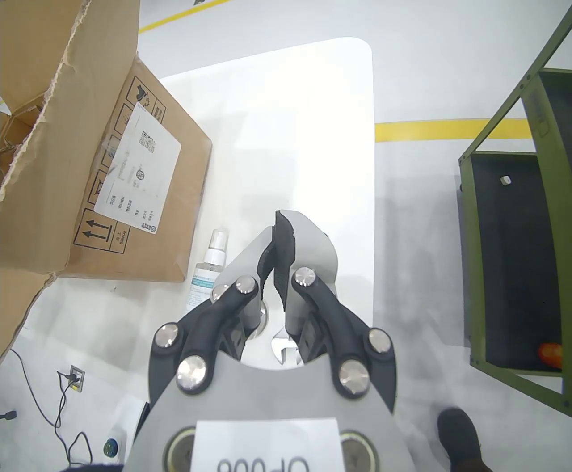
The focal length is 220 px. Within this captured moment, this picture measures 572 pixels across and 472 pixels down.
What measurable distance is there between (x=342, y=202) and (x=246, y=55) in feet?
4.985

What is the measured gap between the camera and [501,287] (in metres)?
0.556

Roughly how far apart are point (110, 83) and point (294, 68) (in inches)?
11.36

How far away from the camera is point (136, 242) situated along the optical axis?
229 millimetres

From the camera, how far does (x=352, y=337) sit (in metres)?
0.066

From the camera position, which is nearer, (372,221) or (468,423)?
(372,221)

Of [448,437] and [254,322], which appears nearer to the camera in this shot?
[254,322]

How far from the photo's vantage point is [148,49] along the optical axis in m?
1.710

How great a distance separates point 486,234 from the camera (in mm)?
602

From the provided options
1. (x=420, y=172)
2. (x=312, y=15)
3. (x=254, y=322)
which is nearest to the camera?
(x=254, y=322)

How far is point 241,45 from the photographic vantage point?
4.476ft

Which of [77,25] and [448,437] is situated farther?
[448,437]

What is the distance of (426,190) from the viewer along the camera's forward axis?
0.805 m

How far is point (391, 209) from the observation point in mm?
825

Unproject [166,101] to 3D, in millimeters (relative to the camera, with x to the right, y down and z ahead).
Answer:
(-135, -155, 257)

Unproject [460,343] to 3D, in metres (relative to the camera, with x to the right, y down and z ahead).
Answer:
(0.604, 0.380, 0.649)

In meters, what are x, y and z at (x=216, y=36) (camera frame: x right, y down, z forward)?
(-0.437, -1.379, 1.478)

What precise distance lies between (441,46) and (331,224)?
1.345 meters

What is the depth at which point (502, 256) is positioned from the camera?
57.6 cm

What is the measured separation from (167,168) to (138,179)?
0.045m

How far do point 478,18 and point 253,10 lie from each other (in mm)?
1405

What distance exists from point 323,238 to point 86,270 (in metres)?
0.208

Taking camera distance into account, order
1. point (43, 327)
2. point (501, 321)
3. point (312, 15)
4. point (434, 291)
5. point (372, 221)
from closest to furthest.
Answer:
point (372, 221) < point (43, 327) < point (501, 321) < point (434, 291) < point (312, 15)
